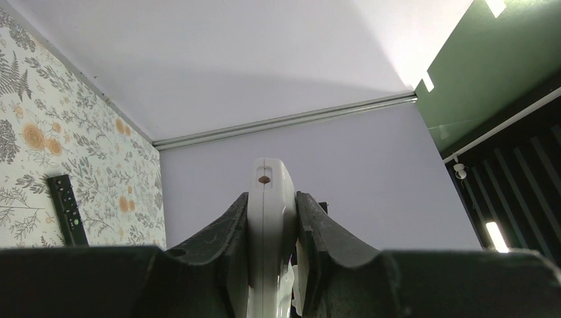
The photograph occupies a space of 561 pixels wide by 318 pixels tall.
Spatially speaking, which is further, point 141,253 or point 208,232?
point 208,232

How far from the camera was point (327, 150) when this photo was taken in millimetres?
990

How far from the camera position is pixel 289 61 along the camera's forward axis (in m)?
0.745

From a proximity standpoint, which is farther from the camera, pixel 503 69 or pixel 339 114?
pixel 503 69

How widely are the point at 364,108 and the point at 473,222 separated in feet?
6.720

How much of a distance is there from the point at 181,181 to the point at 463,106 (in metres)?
1.783

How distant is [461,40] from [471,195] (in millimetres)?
1710

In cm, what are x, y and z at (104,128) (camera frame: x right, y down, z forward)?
(-40.1, -7.5, 64.0)

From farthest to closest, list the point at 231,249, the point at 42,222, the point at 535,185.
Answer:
the point at 535,185 → the point at 42,222 → the point at 231,249

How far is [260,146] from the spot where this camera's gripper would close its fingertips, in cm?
85.6

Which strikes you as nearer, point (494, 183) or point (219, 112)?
point (219, 112)

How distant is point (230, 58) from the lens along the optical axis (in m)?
0.685

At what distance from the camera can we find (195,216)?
91.8cm

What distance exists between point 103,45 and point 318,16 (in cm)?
45.4

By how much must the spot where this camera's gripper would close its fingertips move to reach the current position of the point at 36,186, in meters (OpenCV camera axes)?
(-0.359, 0.017, 0.264)

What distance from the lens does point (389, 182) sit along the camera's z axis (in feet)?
3.097

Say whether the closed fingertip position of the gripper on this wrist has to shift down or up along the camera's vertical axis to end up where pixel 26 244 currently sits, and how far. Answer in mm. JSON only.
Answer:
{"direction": "down", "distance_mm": 92}

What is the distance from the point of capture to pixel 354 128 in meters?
1.014

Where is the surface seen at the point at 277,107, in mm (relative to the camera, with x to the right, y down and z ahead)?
(-14, -179, 941)

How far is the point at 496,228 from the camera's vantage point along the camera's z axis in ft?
7.408

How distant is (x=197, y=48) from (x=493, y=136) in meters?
2.255

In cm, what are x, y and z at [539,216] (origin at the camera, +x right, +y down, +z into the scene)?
(173.4, 36.9, 189.4)

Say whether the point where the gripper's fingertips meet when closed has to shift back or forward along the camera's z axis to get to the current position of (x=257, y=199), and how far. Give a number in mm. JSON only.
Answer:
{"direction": "back", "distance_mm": 37}

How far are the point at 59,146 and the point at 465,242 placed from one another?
106.1cm

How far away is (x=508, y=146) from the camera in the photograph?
2.058 m

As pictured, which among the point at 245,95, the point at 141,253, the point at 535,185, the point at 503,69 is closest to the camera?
the point at 141,253

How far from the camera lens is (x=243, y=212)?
108 mm
